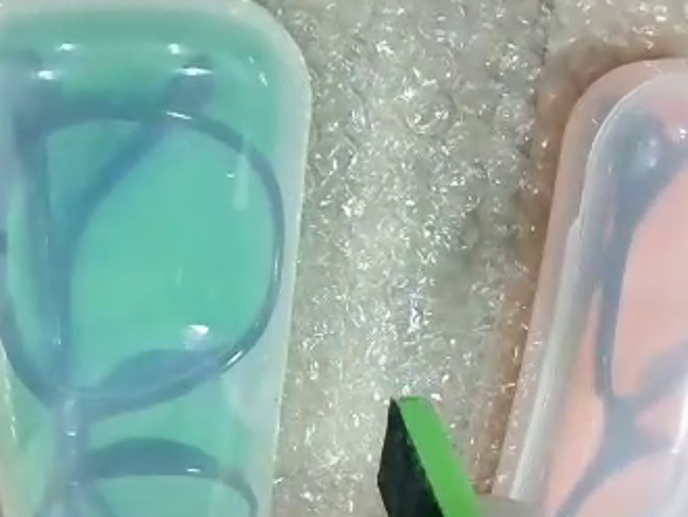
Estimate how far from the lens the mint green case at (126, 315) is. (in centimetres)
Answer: The camera is 13 centimetres from the mint green case at (126, 315).
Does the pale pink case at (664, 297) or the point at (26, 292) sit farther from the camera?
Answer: The pale pink case at (664, 297) is further.
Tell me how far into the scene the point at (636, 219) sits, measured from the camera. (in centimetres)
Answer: Roughly 14 centimetres from the viewpoint.
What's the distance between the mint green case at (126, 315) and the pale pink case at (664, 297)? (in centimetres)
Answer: They're about 11 centimetres apart.
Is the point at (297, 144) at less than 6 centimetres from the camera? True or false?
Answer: false
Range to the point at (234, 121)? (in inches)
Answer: Looks like 5 inches.
